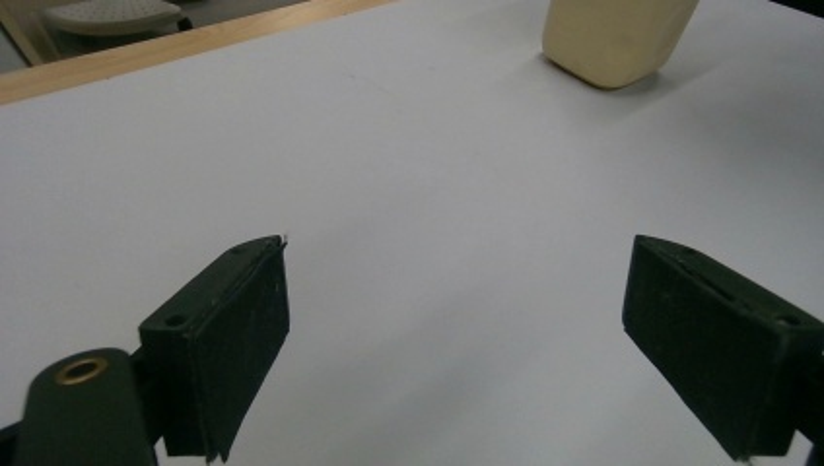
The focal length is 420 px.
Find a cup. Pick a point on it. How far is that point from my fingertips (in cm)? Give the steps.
Where the fingertips would meet: at (448, 261), depth ≈ 11.4 cm
Cup: at (615, 35), depth ≈ 28.6 cm
Forward = object depth − fingertip depth = 28.6 − 11.4 = 17.2 cm
Right of the fingertips ≈ 12.8 cm
Down from the fingertips ≈ -14.2 cm
Distance = √(forward² + right² + down²) = √(17.2² + 12.8² + (-14.2)²) = 25.7 cm
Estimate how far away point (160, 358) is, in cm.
6.3
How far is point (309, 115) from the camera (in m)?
0.286
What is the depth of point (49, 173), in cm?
24.3
